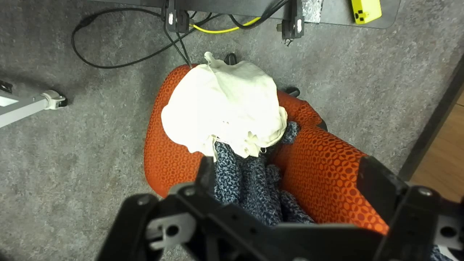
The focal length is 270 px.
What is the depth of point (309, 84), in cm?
131.8
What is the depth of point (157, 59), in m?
1.306
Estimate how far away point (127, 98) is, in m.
1.374
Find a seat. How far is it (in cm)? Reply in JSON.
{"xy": [316, 161], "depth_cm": 56.8}
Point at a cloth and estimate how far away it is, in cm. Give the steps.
Position in the image: (223, 105)
Endpoints: (180, 81), (276, 142)
Span in pixels = √((276 − 180)² + (142 − 81)²) = 114 px
Real span ≈ 34.5 cm
Distance = focal length × real span / span in pixels = 270 × 34.5 / 114 = 81.7 cm
